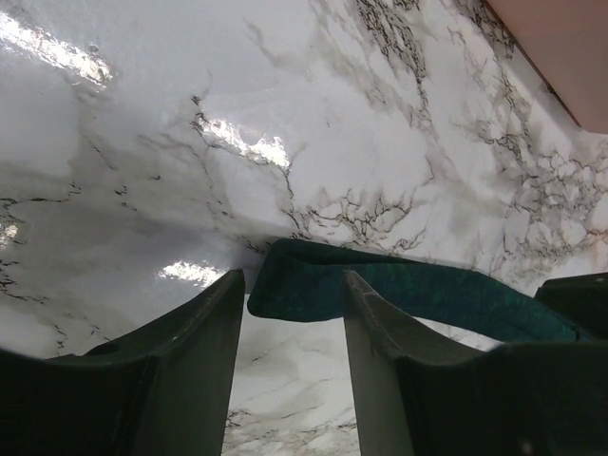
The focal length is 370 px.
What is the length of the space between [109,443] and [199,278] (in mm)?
117

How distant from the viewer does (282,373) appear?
21.7 centimetres

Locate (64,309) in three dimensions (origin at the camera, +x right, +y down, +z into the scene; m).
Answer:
(-0.094, 0.030, 0.143)

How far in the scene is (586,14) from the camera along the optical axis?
0.195 m

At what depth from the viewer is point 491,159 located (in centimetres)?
27.4

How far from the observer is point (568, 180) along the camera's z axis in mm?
355

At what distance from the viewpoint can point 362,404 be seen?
0.099 metres

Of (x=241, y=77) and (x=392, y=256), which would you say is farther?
(x=392, y=256)

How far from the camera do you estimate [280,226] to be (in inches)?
7.39

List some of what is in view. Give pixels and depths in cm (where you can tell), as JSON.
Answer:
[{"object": "tie", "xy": [313, 291]}, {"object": "worktop", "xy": [143, 143], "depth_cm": 14.3}]

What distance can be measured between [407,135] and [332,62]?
0.218 feet

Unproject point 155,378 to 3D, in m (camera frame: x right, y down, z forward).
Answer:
(-0.027, 0.026, 0.065)

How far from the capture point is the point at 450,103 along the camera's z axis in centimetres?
23.2

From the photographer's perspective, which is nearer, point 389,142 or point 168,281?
point 168,281

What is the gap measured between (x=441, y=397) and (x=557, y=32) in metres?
0.257

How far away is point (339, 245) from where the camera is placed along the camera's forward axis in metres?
0.213

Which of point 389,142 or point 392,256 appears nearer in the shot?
point 389,142

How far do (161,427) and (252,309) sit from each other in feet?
0.383
